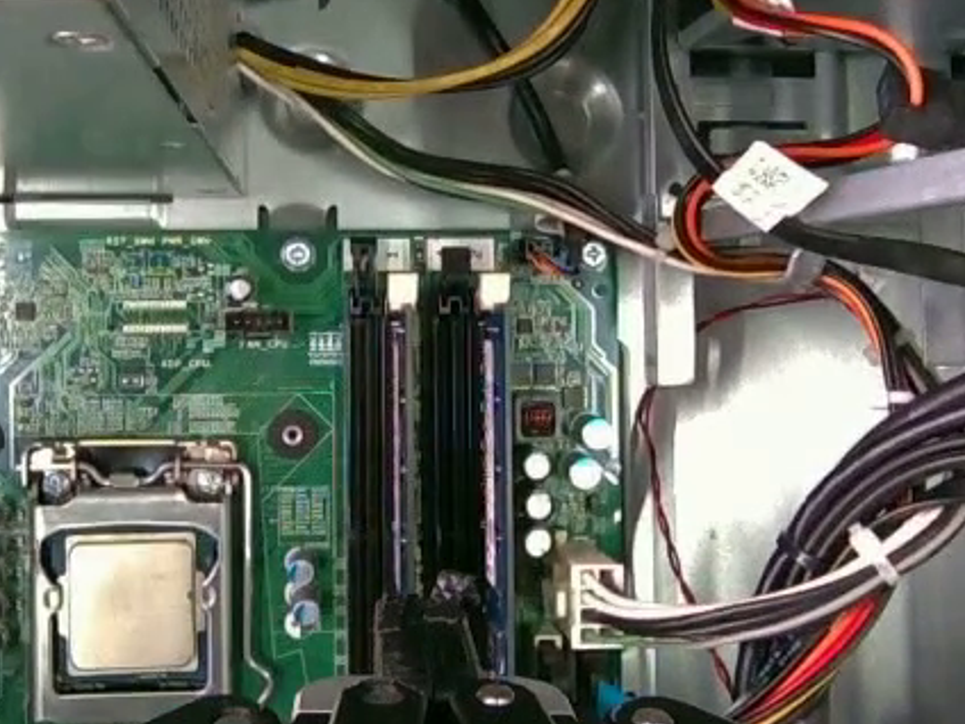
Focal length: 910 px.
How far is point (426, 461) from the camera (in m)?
0.212
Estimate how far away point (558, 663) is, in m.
0.209
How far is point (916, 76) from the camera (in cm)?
15.0
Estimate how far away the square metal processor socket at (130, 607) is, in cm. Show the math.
True span ≈ 3.2 cm
Edge pixels: (127, 536), (133, 672)
Span in pixels = sqrt((133 - 127)^2 + (672 - 536)^2) = 136 px
Distance from the camera = focal length * true span / span in pixels = 910 * 3.2 / 136 = 21.4 cm
